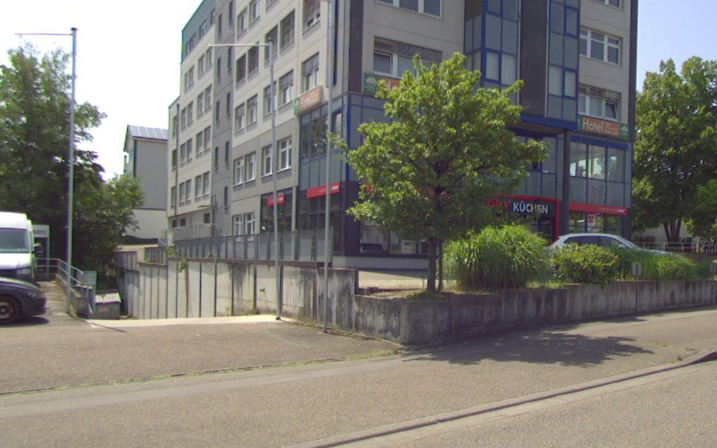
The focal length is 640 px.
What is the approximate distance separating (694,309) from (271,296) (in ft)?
38.7

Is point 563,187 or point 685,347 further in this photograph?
point 563,187

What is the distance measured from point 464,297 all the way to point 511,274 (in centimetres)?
218

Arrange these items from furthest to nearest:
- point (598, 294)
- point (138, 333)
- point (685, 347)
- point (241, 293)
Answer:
point (241, 293) > point (598, 294) > point (138, 333) > point (685, 347)

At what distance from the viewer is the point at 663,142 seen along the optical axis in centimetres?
6548

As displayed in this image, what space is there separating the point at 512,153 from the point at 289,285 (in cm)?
718

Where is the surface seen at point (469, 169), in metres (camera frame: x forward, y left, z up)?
(13.08, -2.30, 1.08)

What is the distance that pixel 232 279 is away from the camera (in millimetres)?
22082

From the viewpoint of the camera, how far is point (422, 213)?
11638 millimetres

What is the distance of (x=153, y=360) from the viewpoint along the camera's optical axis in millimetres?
10056

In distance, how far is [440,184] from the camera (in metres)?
12.9

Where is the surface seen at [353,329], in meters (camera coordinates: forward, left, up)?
(13.56, 0.08, -2.15)

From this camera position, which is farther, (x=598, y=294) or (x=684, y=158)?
(x=684, y=158)

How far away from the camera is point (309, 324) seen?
15.3m

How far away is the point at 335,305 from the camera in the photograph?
47.5ft

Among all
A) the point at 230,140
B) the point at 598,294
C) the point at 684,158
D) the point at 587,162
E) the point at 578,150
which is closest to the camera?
the point at 598,294

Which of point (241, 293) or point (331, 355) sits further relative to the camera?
point (241, 293)

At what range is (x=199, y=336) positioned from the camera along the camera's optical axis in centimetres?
1285

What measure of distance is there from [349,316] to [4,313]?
771 centimetres

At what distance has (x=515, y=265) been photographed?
45.4 ft

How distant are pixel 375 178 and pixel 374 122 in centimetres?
134

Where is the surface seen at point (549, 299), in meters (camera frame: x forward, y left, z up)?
(14.14, -4.30, -1.63)

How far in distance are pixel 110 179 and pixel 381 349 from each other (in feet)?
153
